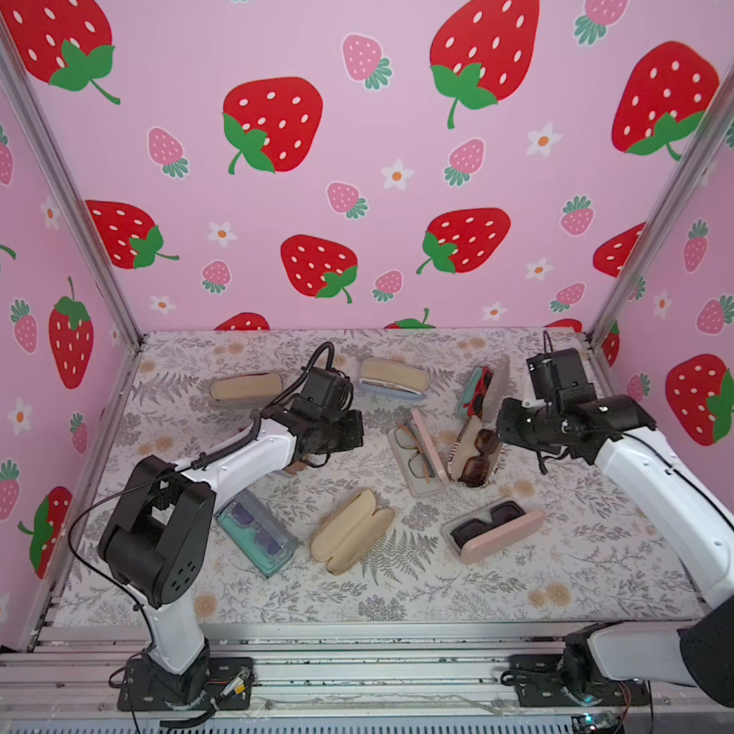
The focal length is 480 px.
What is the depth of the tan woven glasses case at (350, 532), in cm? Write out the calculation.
Real size: about 9.4 cm
Opposite edges: (332, 513), (369, 550)
Size in the image = sqrt((369 - 332)^2 + (550 - 513)^2) = 52 px
Distance from the camera = focal length * real size / size in the image = 480 * 9.4 / 52 = 86.8 cm
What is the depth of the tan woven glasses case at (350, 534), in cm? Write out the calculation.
Real size: about 14.4 cm
Opposite edges: (322, 561), (377, 506)
Size in the image = sqrt((377 - 322)^2 + (561 - 506)^2) = 78 px
Distance from the camera = focal length * real size / size in the image = 480 * 14.4 / 78 = 88.6 cm
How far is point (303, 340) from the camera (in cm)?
123.6
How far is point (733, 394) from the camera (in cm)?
83.6
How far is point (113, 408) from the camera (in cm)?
115.5
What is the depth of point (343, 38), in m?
0.79
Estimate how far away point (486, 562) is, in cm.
87.3
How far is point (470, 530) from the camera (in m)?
0.90
